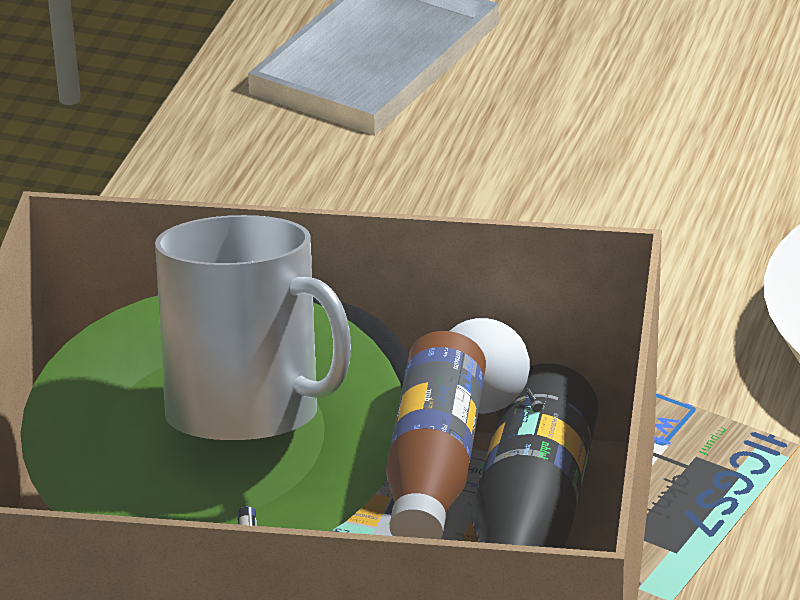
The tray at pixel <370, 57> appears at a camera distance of 2.30 m.
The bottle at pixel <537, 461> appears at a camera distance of 1.76 m.
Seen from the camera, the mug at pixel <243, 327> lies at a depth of 1.69 m.
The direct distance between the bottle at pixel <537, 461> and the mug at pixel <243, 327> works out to 0.20 m.
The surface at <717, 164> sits 2.18 m from the camera.
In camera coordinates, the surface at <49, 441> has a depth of 1.76 m.
